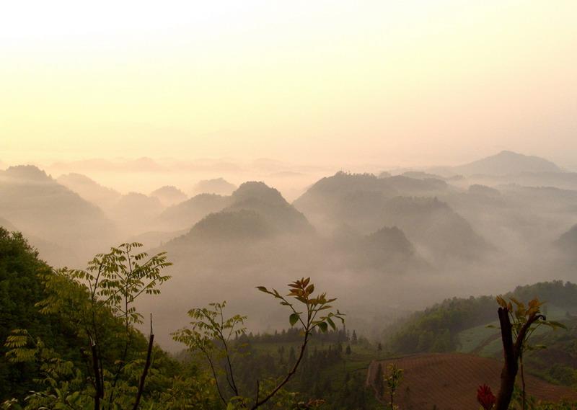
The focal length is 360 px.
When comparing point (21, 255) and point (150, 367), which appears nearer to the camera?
point (150, 367)

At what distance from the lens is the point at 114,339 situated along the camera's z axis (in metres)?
30.0

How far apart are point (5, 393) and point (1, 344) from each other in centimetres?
336

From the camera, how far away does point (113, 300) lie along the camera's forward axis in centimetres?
1184

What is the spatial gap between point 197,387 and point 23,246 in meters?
29.2

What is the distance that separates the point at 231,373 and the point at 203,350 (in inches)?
223

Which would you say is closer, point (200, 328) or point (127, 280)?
point (127, 280)

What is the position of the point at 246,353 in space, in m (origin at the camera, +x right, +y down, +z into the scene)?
(-1.71, 6.04, 14.64)

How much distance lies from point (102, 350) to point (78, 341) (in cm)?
631

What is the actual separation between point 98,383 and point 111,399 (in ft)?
9.67

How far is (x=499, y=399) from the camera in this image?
4082 mm

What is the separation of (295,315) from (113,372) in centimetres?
2564

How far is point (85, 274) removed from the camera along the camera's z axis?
11.3 m

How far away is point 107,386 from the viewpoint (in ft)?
35.3

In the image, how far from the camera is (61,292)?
10773 millimetres

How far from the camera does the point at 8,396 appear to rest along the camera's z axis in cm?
2047

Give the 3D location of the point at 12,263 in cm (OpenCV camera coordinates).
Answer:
(-2259, 478, 2950)

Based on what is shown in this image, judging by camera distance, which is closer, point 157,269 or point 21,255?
point 157,269

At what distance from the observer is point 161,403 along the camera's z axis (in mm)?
13773

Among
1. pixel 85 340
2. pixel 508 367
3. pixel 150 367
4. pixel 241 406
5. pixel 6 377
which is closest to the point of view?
pixel 508 367

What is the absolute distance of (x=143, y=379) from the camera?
5570 millimetres

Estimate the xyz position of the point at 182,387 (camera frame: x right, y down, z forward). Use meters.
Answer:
(-4.30, 7.42, 14.65)

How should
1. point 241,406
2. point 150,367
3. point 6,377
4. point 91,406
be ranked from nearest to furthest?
point 91,406 → point 241,406 → point 150,367 → point 6,377
